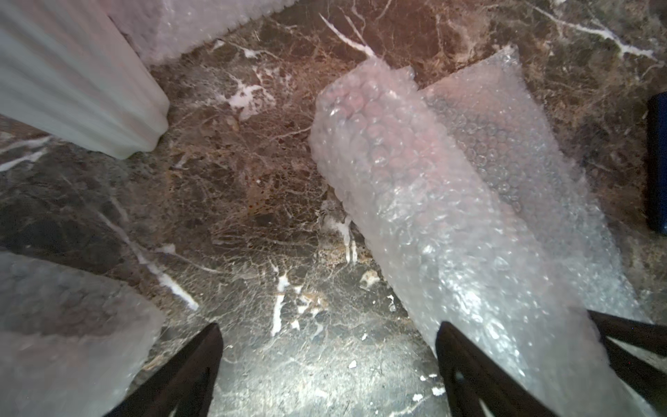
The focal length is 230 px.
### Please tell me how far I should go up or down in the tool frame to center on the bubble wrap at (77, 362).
0.4 centimeters down

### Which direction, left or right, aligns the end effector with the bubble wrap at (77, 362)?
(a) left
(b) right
(a)

